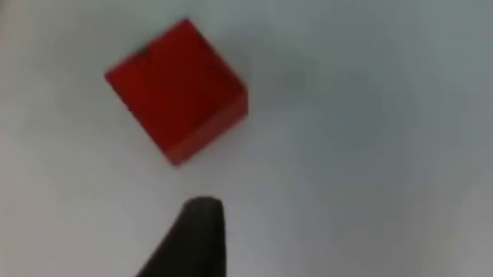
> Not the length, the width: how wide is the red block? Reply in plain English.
Around 4.8 centimeters across.
